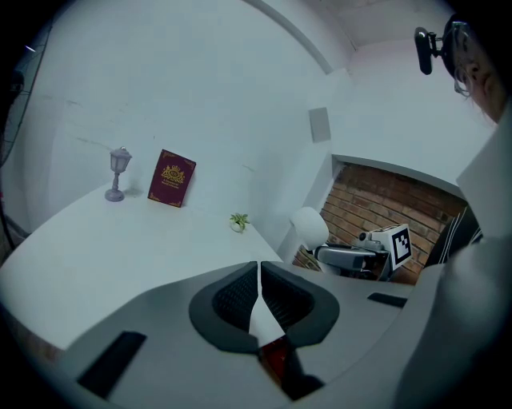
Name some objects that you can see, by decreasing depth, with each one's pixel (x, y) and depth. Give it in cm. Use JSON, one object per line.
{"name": "small green potted plant", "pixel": [238, 221], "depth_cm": 55.1}
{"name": "dark red book", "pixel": [173, 173], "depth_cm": 44.6}

